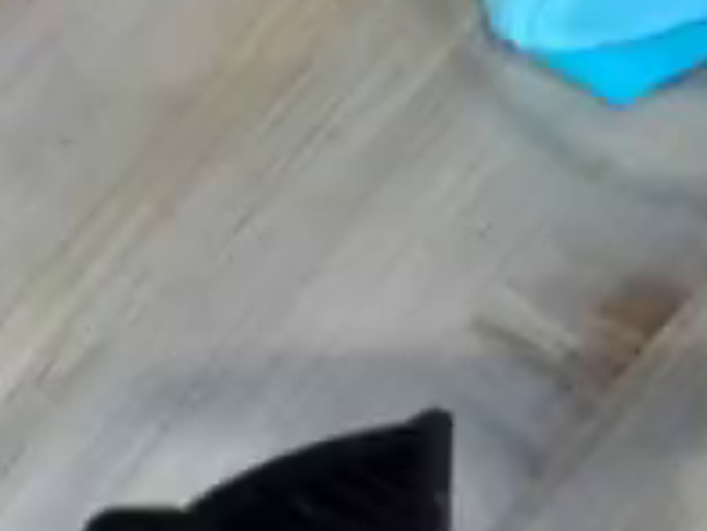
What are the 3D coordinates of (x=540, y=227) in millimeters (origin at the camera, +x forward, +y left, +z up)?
(402, -58, 11)

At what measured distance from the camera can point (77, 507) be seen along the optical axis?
39.7 centimetres

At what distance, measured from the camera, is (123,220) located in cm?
41.3

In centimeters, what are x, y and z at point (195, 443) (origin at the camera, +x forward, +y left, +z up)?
(39.8, 4.7, -5.4)

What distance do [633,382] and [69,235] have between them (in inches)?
7.04

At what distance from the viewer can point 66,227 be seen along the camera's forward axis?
1.359ft

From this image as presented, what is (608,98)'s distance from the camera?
0.41 metres

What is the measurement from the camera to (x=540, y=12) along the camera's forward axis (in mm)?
373

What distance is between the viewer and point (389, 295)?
0.40 meters

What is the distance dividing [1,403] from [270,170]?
10.9 cm

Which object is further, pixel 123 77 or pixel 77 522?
pixel 123 77

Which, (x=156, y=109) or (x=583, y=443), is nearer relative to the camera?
(x=583, y=443)

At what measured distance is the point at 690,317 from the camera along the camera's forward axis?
0.39m

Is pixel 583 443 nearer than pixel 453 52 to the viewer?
Yes

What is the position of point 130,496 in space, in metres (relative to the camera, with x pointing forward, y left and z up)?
(0.397, 0.067, -0.070)

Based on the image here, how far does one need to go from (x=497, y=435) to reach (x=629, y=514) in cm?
4.6

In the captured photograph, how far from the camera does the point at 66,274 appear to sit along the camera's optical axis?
1.349 ft

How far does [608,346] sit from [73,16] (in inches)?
7.74

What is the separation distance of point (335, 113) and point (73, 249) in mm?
91

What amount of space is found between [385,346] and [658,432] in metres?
0.09

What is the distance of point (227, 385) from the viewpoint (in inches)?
15.76
